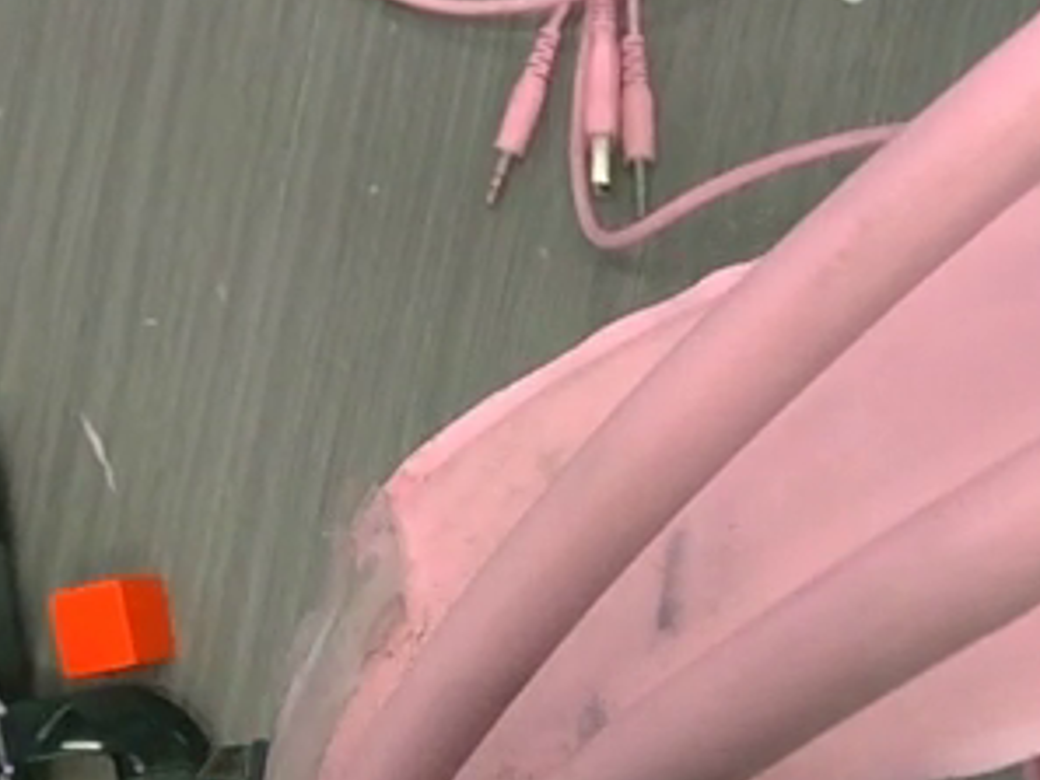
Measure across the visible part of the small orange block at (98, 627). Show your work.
Physical size ≈ 3.3 cm
Opposite edges: (58, 636), (171, 613)
Size in the image = √((171 - 58)² + (636 - 613)²) = 115 px
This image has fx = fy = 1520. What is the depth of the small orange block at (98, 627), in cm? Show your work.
Distance = focal length × physical size / size in the image = 1520 × 3.3 / 115 = 43.6 cm
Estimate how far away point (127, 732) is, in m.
0.426
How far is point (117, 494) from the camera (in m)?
0.456
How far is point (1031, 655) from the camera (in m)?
0.084
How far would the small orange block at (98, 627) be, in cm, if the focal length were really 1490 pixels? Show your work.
Distance = focal length × physical size / size in the image = 1490 × 3.3 / 115 = 42.8 cm
